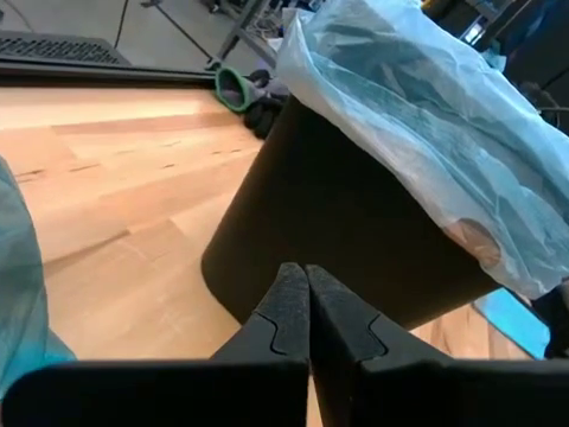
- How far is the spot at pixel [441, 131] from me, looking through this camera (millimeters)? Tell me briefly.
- 181 mm, roughly.
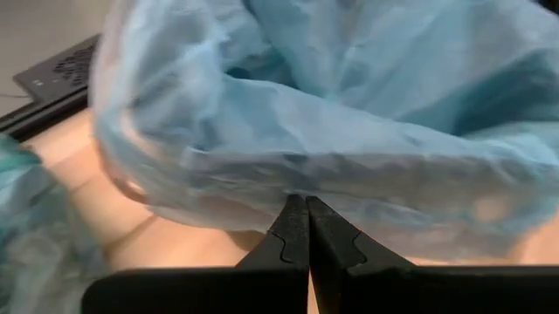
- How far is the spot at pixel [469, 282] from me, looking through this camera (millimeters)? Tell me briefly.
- 36 mm, roughly.
